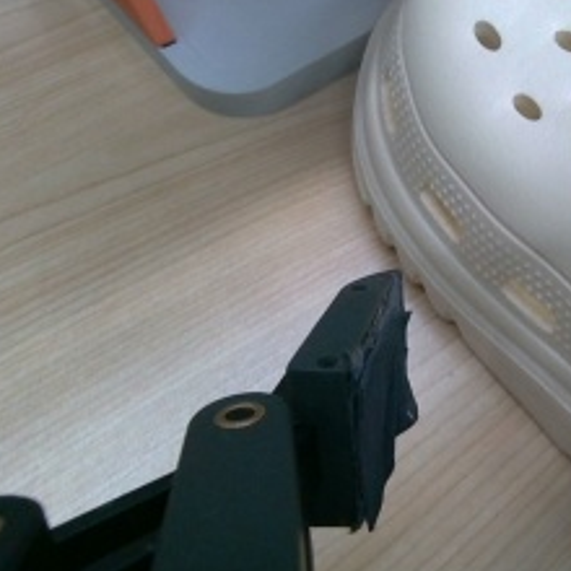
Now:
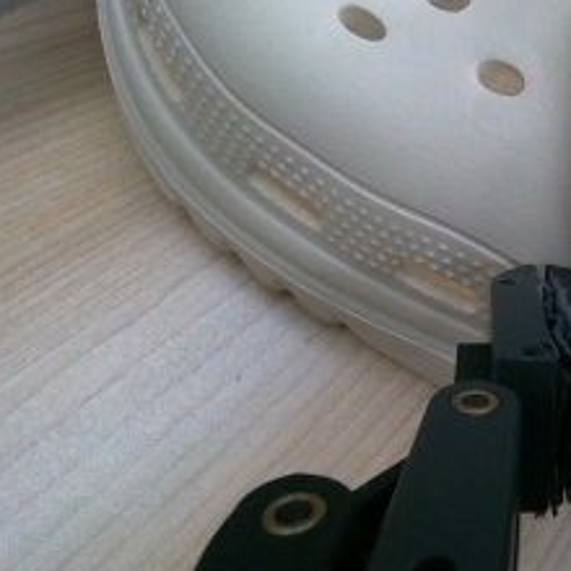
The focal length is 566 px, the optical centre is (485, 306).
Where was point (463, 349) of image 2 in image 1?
on the gripper
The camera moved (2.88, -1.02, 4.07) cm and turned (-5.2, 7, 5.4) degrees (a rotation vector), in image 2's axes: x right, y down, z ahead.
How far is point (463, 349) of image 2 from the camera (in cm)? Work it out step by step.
Same point in image 1: it moves with the camera, so can't triangulate
Depth: about 9.2 cm
